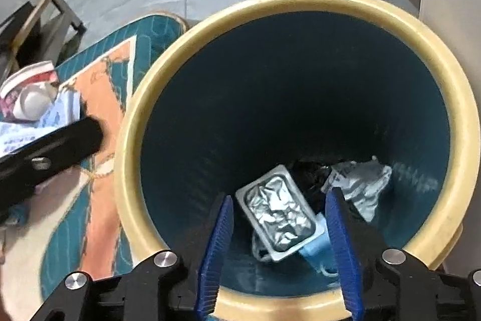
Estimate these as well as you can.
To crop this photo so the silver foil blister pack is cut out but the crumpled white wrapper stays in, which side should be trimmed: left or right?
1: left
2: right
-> 1: left
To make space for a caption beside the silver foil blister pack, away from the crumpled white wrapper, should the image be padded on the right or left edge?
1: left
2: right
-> 1: left
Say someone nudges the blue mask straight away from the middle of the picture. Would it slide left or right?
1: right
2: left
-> 1: right
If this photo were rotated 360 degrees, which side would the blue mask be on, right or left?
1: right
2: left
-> 1: right
